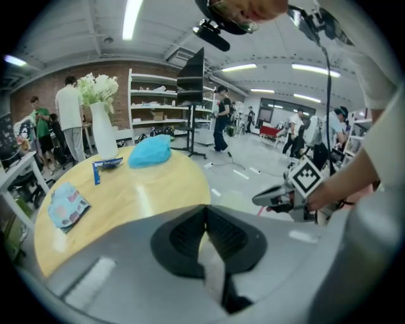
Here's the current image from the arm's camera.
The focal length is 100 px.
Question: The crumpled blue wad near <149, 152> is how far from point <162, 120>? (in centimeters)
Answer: about 270.7 centimeters

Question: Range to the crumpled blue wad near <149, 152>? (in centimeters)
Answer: about 29.8 centimeters

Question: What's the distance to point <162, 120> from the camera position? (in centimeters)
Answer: about 256.3 centimeters

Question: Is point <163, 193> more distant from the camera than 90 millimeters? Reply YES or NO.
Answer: YES

